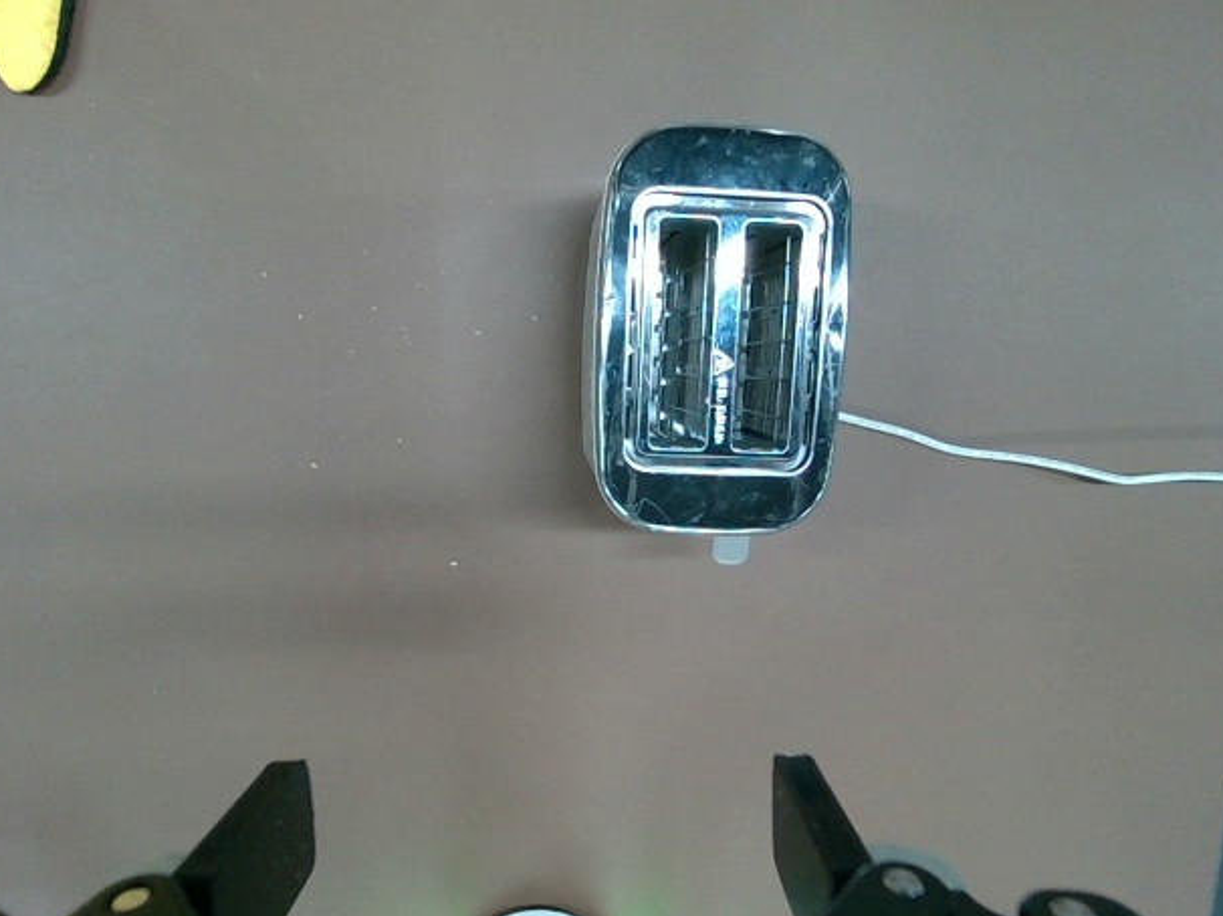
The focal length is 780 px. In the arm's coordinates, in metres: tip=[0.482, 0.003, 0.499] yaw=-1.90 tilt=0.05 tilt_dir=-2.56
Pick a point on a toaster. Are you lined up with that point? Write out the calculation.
Toaster: pixel (721, 386)
Spot straight below the gripper: (551, 470)
Offset right in the picture ≈ 0.106 m
Offset up in the picture ≈ 0.072 m
Picture right, in the arm's axes = (cos(yaw), sin(yaw)) = (cos(-1.90), sin(-1.90)) = (-0.323, -0.946)
Picture up, in the arm's axes = (-sin(yaw), cos(yaw)) = (0.946, -0.323)
Move = offset right · picture right + offset up · picture up = 0.106 · (-0.323, -0.946) + 0.072 · (0.946, -0.323) = (0.034, -0.124) m
Target = tip + move = (0.482, 0.003) + (0.034, -0.124) = (0.516, -0.121) m
Distance to move = √(0.034² + (-0.124)²) = 0.129 m
Lined up (within 0.02 m)? 0.129 ≥ 0.02, so no
